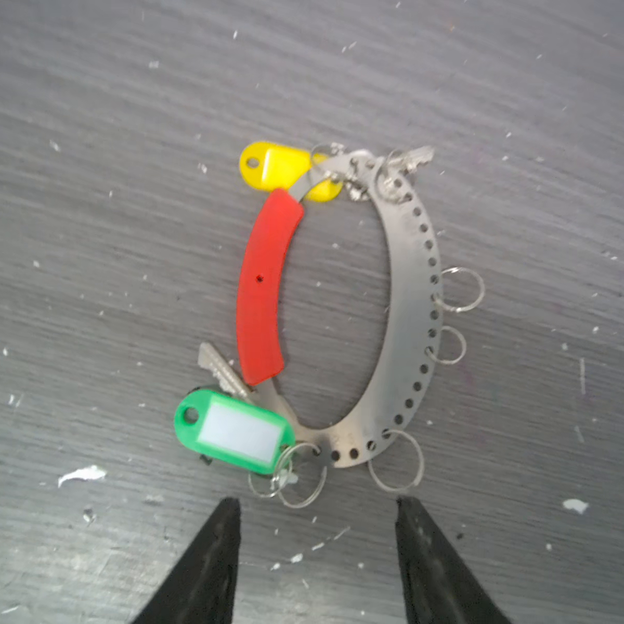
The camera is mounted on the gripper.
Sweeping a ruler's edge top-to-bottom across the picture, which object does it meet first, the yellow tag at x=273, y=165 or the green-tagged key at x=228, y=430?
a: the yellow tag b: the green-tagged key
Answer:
a
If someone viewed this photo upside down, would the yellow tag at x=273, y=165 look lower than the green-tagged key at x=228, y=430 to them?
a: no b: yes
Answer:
b
